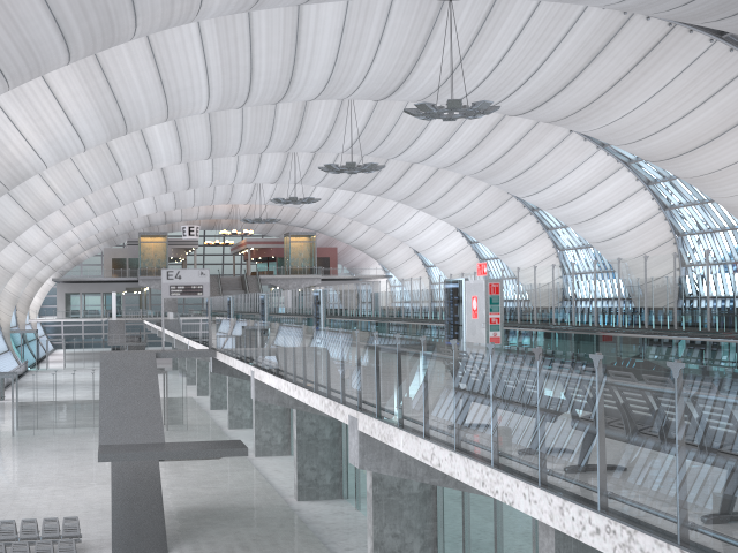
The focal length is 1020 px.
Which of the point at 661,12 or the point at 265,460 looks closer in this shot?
the point at 661,12

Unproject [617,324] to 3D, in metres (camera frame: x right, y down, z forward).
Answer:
(4.68, 0.91, 19.68)

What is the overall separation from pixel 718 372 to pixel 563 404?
1.95 metres

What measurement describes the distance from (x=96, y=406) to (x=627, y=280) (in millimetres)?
37001

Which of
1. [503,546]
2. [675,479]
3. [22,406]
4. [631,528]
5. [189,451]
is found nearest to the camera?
[675,479]

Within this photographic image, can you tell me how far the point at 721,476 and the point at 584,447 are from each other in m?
1.61

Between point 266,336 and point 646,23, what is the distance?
31477 millimetres

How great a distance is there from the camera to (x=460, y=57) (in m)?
43.1

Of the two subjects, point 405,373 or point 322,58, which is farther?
point 322,58

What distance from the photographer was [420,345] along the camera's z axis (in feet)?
35.3

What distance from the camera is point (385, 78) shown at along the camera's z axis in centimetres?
4928

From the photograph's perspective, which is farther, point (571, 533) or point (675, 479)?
point (571, 533)

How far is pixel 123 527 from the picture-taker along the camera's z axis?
27.0 meters

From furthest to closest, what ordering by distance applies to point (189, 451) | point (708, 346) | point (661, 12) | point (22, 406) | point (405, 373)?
point (22, 406)
point (661, 12)
point (189, 451)
point (708, 346)
point (405, 373)

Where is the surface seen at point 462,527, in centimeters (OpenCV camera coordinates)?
(203, 546, 2235)

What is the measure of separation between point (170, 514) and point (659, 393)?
26.7 m

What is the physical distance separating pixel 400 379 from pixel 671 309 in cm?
799

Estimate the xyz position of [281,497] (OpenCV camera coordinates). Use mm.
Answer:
(-2931, 7425, 34141)

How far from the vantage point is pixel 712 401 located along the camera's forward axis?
222 inches

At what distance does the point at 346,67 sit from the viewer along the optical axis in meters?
47.5

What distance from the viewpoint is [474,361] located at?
918 cm

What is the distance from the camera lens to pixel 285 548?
26489 millimetres

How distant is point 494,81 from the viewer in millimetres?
50049
